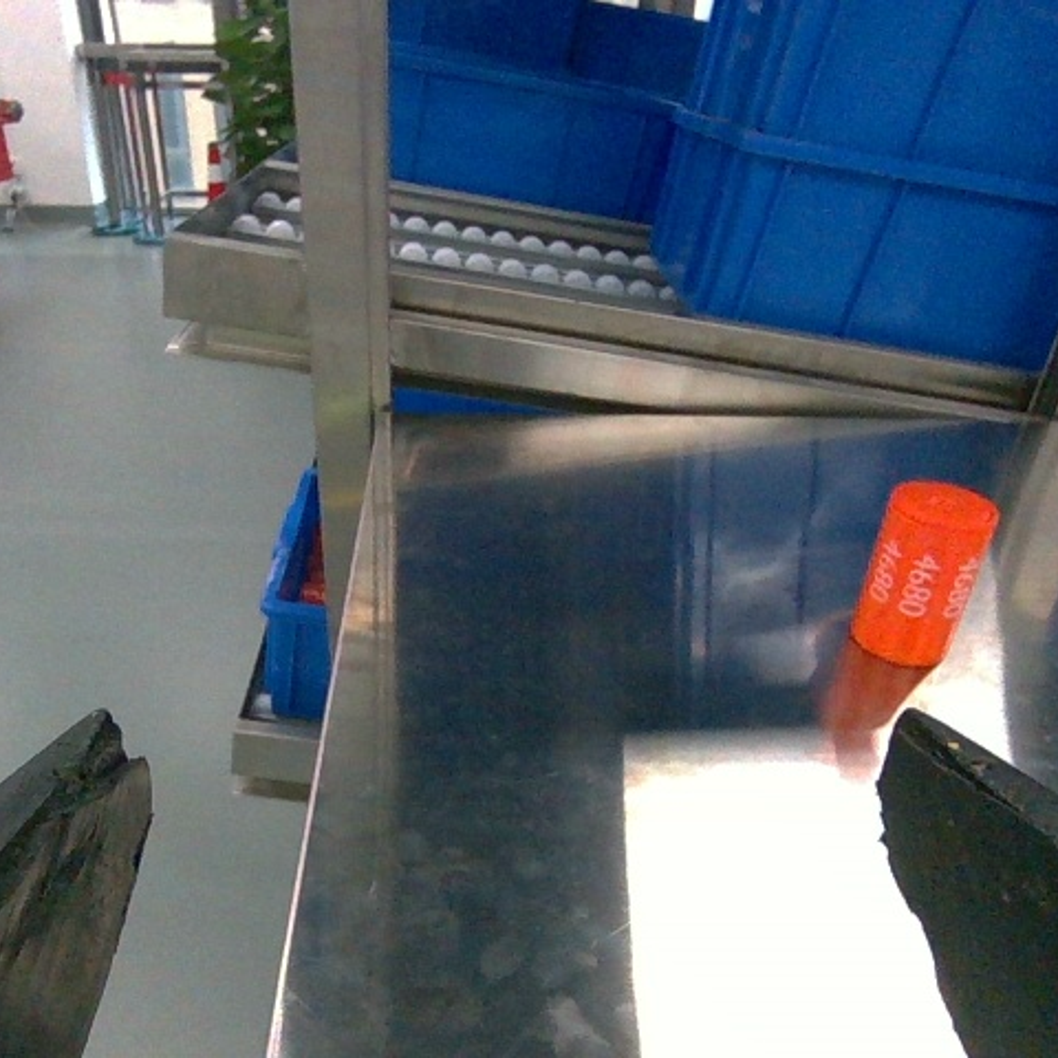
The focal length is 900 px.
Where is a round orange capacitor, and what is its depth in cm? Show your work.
Position in the image: (937, 527)
Edge pixels: (892, 662), (952, 485)
Apparent size = √((952 − 892)² + (662 − 485)²) = 187 px
Real size ≈ 9.4 cm
Depth = focal length × real size ÷ apparent size = 900 × 9.4 ÷ 187 = 45.2 cm
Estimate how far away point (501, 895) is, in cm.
33.0
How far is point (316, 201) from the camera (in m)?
0.665
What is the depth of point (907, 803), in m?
0.097
